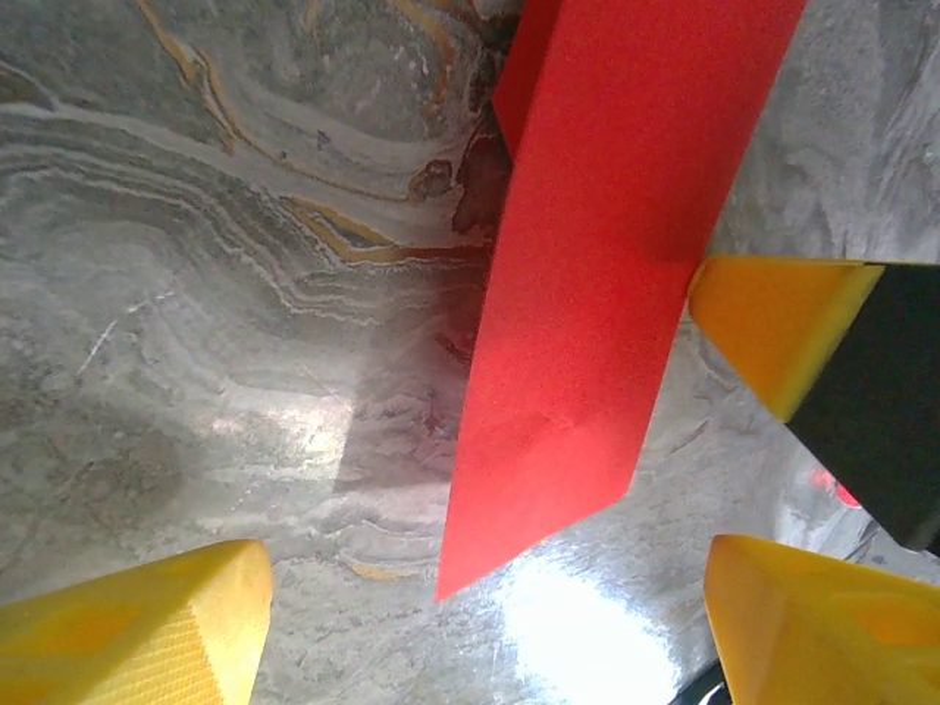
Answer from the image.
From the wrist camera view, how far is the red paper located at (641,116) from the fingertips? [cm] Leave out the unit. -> 9.7
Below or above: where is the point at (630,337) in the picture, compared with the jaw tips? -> above
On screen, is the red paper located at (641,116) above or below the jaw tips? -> above
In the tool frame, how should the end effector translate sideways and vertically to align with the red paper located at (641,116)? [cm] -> 3.3 to the right / 6.4 up
